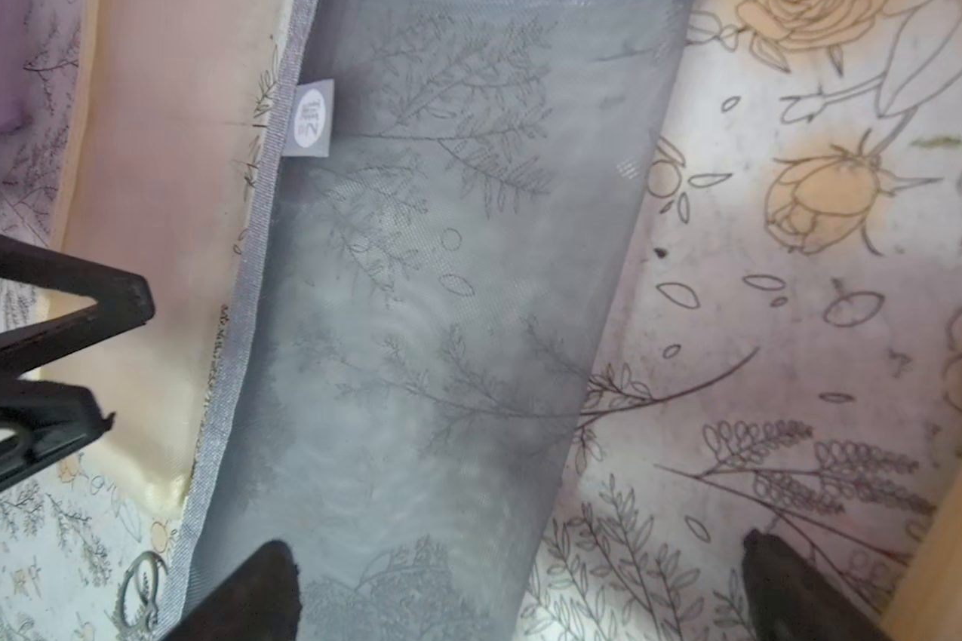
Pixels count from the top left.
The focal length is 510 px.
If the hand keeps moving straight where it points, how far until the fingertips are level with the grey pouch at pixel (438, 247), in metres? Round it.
Depth-wise, along the approach, the grey pouch at pixel (438, 247) lies in front of the fingers by 0.06 m.
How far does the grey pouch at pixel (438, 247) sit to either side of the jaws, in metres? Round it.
The left-right offset of the grey pouch at pixel (438, 247) with respect to the end effector is 0.02 m to the left.
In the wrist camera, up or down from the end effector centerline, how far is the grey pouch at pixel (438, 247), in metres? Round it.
For the arm to point straight at the grey pouch at pixel (438, 247), its up/down shift in the gripper's own frame is 0.03 m up.
